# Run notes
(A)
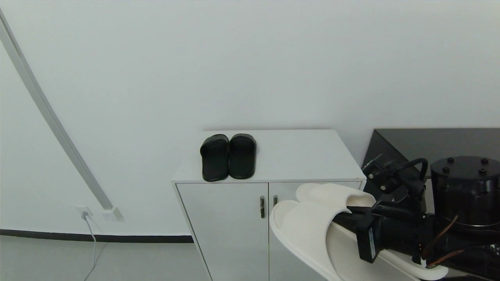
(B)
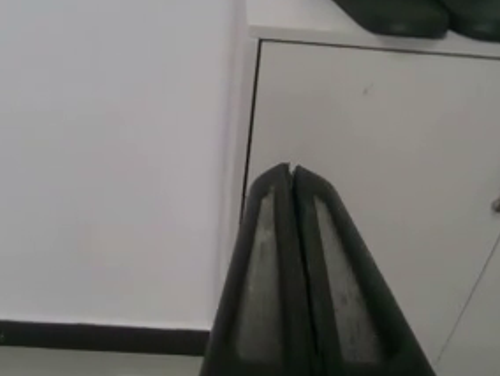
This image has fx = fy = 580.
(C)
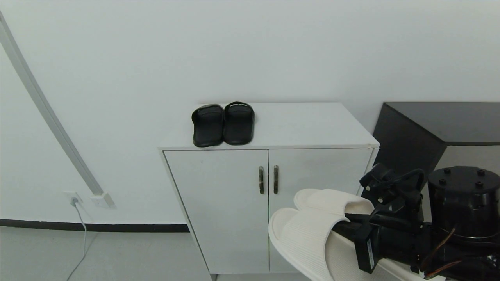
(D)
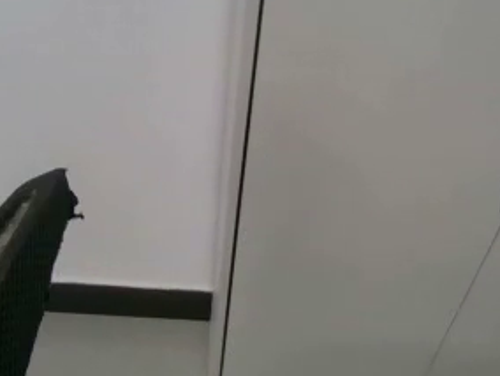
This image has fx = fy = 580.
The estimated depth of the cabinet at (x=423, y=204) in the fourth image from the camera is 45 centimetres.
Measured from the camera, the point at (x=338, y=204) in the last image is 44 centimetres away.
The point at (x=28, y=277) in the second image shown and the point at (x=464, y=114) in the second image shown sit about 65 centimetres from each other.
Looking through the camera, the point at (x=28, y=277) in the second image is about 82 centimetres away.
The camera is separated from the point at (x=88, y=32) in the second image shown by 61 centimetres.
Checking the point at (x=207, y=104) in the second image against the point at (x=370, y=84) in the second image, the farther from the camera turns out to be the point at (x=207, y=104) in the second image.
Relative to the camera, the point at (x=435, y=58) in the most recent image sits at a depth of 37 centimetres.
